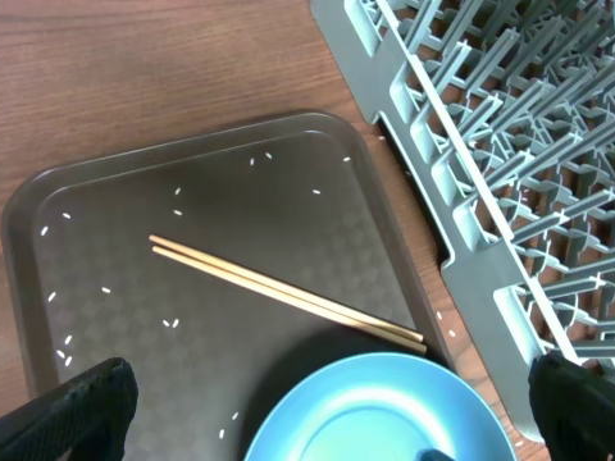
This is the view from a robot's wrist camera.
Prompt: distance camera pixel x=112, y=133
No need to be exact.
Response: Its depth is about 37 centimetres.

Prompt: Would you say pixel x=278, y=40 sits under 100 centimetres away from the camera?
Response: yes

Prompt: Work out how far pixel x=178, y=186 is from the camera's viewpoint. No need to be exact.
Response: It's about 36 centimetres away.

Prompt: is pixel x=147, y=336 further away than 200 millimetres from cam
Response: yes

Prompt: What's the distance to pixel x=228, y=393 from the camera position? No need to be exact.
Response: 32 centimetres.

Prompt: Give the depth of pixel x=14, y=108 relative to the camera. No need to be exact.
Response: Looks like 37 centimetres.

